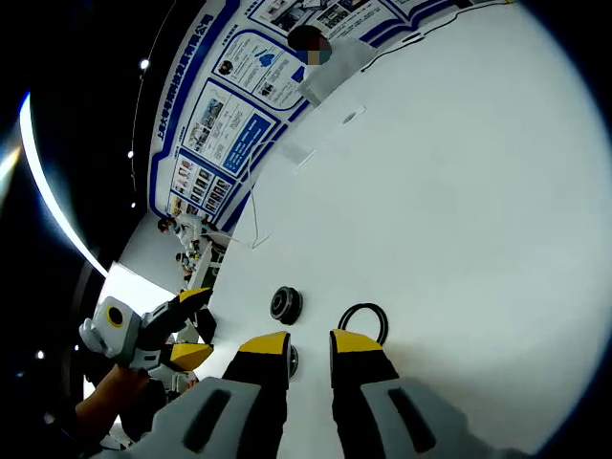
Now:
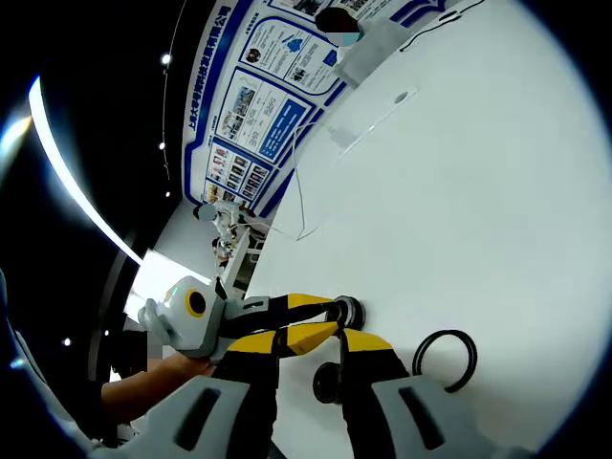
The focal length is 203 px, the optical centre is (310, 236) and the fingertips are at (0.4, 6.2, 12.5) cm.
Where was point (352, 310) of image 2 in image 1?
[289, 297]
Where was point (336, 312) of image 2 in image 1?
[277, 301]
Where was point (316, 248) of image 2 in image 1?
[267, 253]
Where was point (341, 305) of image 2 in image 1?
[282, 294]
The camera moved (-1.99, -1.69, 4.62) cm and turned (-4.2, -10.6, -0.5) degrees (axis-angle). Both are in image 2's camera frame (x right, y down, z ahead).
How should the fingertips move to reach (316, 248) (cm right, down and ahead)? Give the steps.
Match in image 1: (267, 253)
Lens distortion: too large to triangulate
Depth ≈ 34.7 cm
Right of the camera ≈ 1.2 cm
Down from the camera ≈ 1.9 cm
From the fingertips = (right, down, depth) − fingertips = (1.2, 1.9, 34.7) − (0.4, 6.2, 12.5) = (0.8, -4.3, 22.2) cm
Between the fingers? no
